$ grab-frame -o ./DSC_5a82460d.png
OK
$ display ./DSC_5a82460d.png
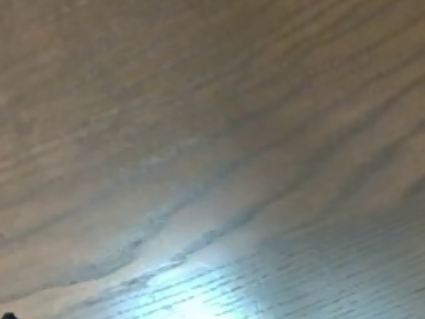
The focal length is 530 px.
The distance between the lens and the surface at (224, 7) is 254 mm.
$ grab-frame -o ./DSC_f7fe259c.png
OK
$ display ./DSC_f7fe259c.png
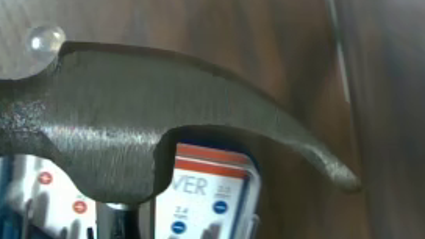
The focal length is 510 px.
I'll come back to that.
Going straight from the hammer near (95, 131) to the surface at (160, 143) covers 10 mm.
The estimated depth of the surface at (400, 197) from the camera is 163 mm.
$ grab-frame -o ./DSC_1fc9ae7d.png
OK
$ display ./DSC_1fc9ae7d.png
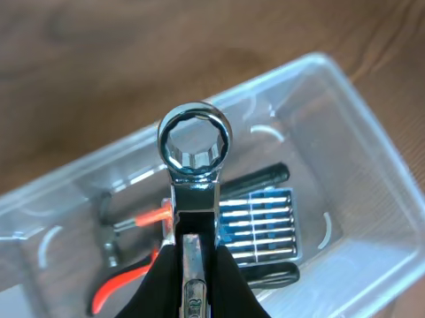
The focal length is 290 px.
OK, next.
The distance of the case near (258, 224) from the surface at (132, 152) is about 148 mm.
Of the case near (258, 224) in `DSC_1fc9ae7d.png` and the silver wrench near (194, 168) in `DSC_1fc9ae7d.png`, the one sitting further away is the case.
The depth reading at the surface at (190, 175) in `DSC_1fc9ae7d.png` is 84 mm.
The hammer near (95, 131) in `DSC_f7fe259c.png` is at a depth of 77 mm.
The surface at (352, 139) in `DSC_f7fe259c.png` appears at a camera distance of 157 mm.
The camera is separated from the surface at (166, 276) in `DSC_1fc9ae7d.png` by 70 mm.
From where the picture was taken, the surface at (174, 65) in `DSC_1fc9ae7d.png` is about 323 mm away.
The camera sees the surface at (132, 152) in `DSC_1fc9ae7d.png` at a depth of 195 mm.
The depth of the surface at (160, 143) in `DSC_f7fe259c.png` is 80 mm.
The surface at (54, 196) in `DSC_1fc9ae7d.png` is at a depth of 201 mm.
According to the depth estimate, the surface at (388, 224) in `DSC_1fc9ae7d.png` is 257 mm from the camera.
